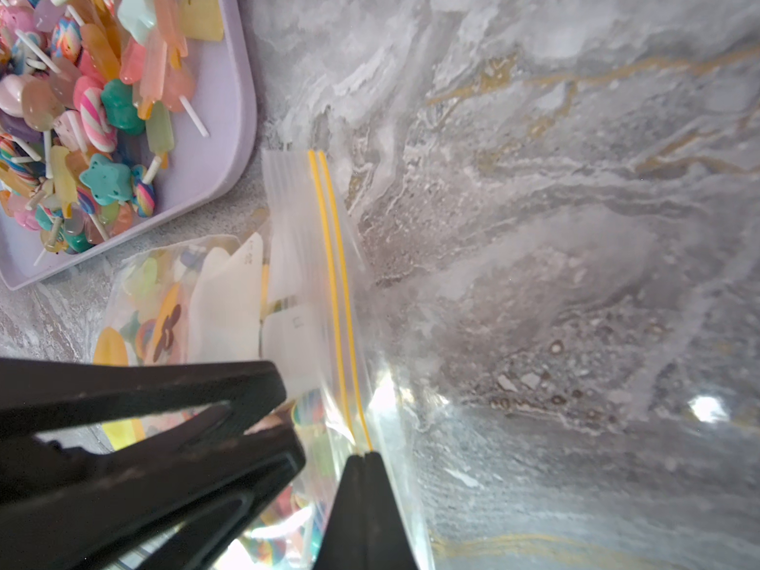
[request] How far sideways must you move the gripper to be aligned with the lilac tray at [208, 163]?
[reply] I'd say 0.074 m left.
[request] up/down in my cam frame to face the lilac tray
[reply] Nudge it up.
